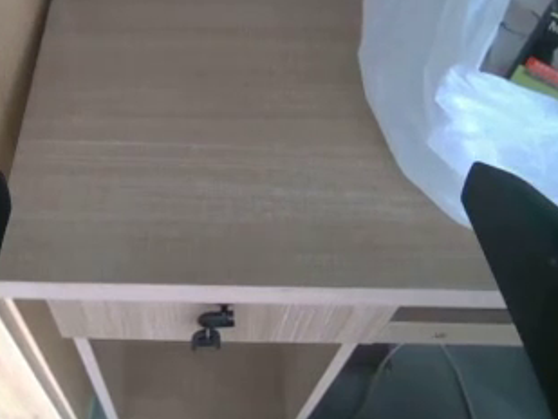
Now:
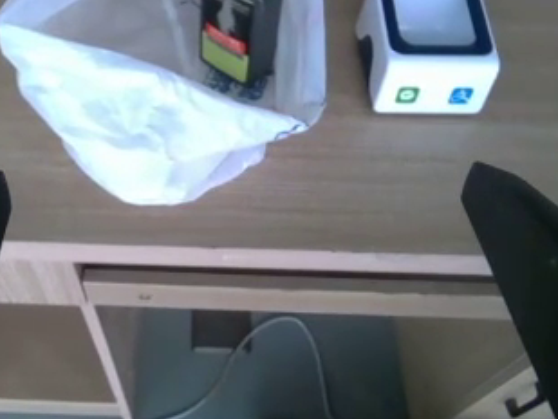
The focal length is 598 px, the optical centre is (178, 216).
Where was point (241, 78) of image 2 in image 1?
hidden
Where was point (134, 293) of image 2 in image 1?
[431, 332]
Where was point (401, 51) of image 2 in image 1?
out of view
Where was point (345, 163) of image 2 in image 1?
out of view
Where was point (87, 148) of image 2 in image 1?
hidden
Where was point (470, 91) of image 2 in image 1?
out of view
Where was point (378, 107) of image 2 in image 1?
out of view
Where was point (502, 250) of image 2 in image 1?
on the gripper
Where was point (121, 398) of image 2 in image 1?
out of view
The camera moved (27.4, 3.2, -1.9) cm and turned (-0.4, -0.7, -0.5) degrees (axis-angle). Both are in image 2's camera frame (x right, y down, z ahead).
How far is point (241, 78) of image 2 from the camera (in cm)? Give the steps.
Same point in image 1: hidden, so can't triangulate
Depth ~ 52.3 cm
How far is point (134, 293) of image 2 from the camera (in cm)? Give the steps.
Same point in image 1: (431, 332)
Lens distortion: small
With the camera's turn undone = (431, 332) rotated by (0.4, 0.7, 0.5) degrees = (438, 331)
Parallax in x = 438 - 134 = 304 px
Pixels from centre = 438 - 178 = 260 px
Depth = (focal length * move right - pixels from centre * move ahead) / parallax = (598 * 27.4 - 260 * (-1.9)) / 304 = (16385.2 - (-494)) / 304 = 16879.2 / 304 = 55.5 cm
